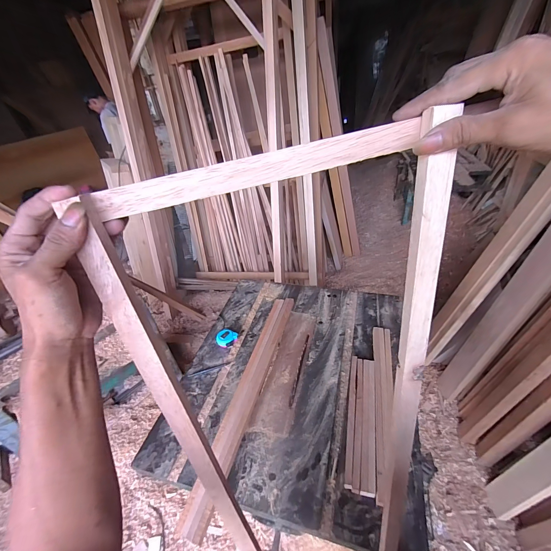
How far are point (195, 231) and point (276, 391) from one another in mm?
1611

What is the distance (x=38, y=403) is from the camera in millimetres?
227

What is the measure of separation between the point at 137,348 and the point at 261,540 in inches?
49.76

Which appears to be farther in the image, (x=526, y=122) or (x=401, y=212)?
(x=401, y=212)

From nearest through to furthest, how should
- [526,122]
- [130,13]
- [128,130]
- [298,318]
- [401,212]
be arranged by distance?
1. [526,122]
2. [298,318]
3. [128,130]
4. [130,13]
5. [401,212]

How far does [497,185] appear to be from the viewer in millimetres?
1980

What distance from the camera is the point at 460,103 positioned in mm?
223

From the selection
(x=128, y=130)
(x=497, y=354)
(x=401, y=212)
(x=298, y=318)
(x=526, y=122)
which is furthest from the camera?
(x=401, y=212)

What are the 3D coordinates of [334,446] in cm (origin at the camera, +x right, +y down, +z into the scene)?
(15.3, 43.9, 73.1)

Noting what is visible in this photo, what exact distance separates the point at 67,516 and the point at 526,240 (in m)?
1.46

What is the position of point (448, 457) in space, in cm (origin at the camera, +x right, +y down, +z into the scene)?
(77.6, 81.6, 127.5)

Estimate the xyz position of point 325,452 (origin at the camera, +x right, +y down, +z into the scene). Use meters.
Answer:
(0.125, 0.445, 0.717)

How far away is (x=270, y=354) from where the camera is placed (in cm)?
94.3

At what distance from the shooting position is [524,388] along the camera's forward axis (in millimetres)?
1042

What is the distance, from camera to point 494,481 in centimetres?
118.7

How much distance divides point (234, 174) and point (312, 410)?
0.74m

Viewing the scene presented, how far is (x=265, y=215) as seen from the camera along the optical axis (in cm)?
199.8

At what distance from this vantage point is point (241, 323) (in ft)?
3.62

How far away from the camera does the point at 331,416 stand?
0.79m

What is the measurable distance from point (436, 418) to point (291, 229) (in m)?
1.37

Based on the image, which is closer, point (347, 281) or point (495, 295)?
point (495, 295)

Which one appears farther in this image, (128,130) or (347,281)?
(347,281)

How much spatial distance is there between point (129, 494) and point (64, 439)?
135.8 cm
